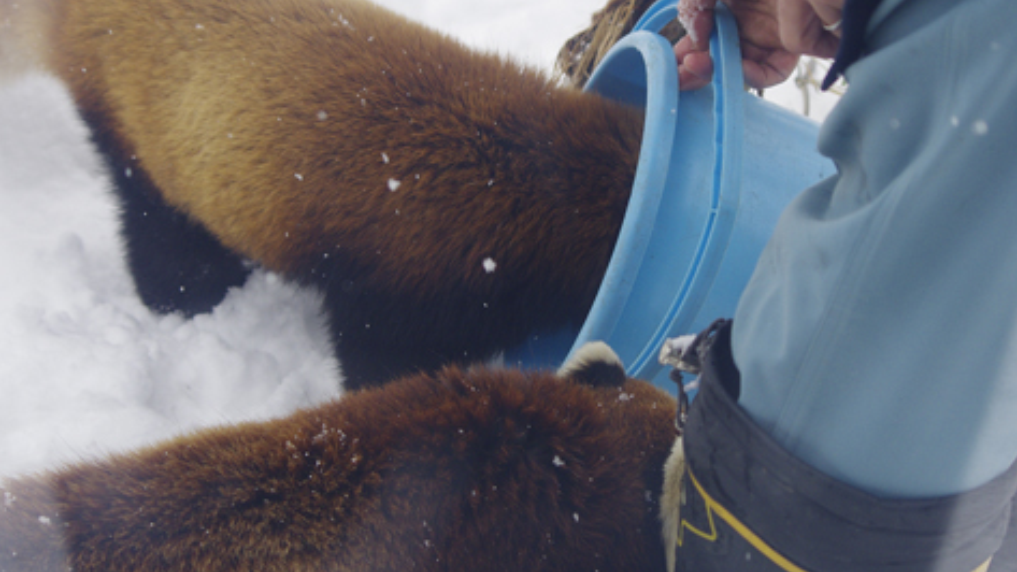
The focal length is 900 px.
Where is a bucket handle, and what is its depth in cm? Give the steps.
Position in the image: (723, 173)
Edge pixels: (646, 375), (719, 5)
Apparent size = sqrt((719 - 646)^2 + (375 - 5)^2) = 377 px
Real size ≈ 25.5 cm
Distance from the camera = focal length * real size / apparent size = 900 * 25.5 / 377 = 60.9 cm
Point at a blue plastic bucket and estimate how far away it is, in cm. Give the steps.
Position in the image: (686, 194)
Edge pixels: (635, 375), (729, 13)
Apparent size = sqrt((729 - 635)^2 + (375 - 13)^2) = 374 px
Real size ≈ 26.5 cm
Distance from the camera = focal length * real size / apparent size = 900 * 26.5 / 374 = 63.8 cm
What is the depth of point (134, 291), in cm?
81.7
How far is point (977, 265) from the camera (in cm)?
36.3
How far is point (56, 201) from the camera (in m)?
0.881
